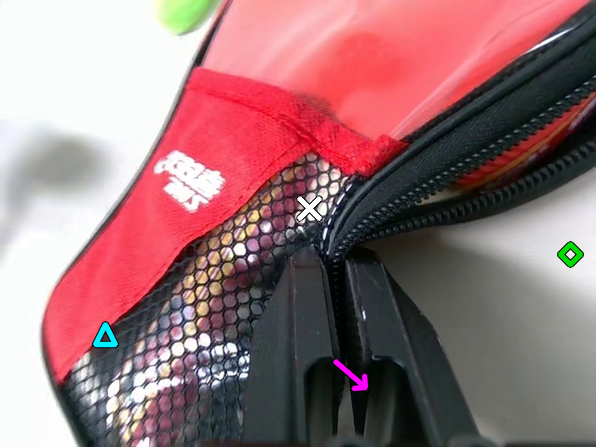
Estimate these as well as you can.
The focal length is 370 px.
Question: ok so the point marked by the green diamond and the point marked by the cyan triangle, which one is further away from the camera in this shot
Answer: point marked by the cyan triangle

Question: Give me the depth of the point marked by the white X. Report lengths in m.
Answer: 0.095

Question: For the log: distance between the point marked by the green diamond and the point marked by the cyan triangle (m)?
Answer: 0.134

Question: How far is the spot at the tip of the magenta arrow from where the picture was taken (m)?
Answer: 0.064

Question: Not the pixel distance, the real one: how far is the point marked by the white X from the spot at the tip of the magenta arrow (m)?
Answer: 0.046

